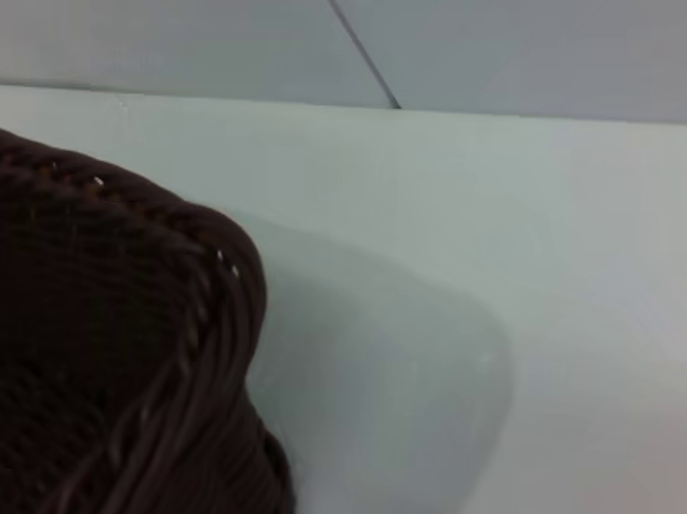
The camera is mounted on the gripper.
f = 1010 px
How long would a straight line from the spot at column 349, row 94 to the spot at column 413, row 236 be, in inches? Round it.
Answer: Estimated: 3 inches.
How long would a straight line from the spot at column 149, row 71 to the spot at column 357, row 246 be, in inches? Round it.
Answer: Estimated: 6 inches.
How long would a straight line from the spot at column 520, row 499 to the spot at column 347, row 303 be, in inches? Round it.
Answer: Estimated: 4 inches.
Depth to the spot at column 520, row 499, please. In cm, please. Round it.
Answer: I'd say 31 centimeters.
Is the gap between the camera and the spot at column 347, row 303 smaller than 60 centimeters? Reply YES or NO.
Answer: YES.
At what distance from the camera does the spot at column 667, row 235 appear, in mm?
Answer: Roughly 339 millimeters from the viewpoint.
